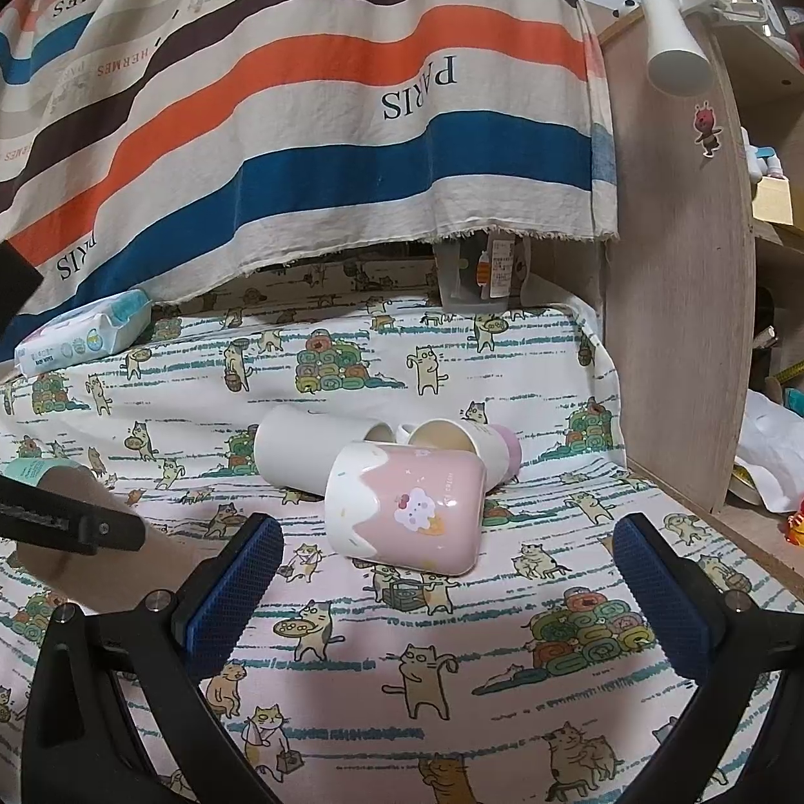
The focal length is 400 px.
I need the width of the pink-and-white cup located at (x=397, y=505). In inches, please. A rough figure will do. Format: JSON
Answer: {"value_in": 4}
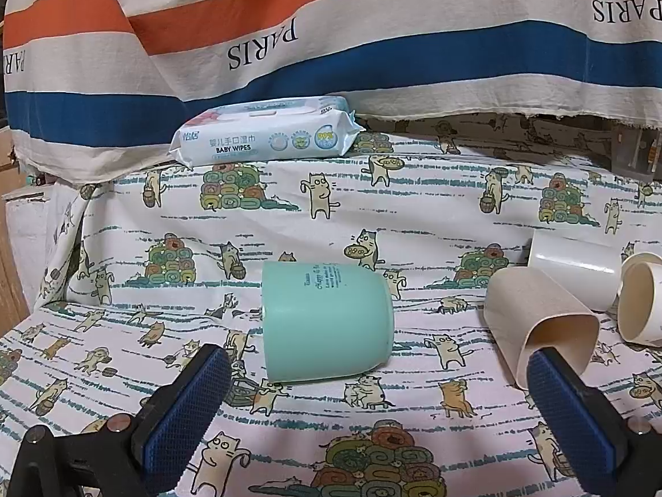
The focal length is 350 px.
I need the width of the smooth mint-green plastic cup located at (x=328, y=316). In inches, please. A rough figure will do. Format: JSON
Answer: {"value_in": 3}
